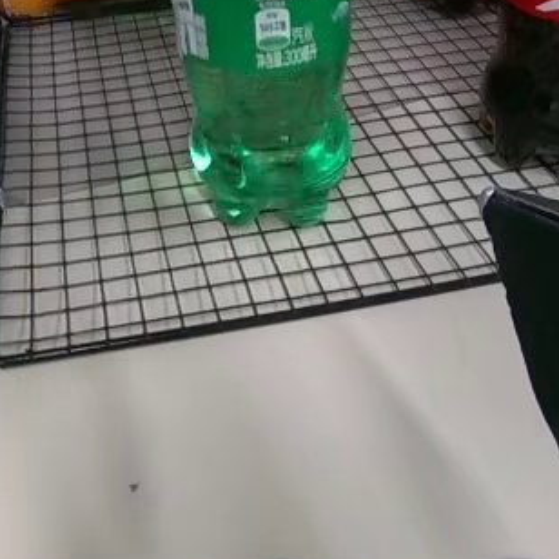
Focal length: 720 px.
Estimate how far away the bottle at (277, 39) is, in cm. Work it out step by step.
Actual size ≈ 5.7 cm
Opposite edges: (176, 37), (348, 42)
Size in pixels = √((348 - 176)² + (42 - 37)²) = 172 px
Distance from the camera = focal length · actual size / size in pixels = 720 · 5.7 / 172 = 23.9 cm
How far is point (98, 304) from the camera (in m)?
0.253
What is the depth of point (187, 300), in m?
0.252
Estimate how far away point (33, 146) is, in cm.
33.5
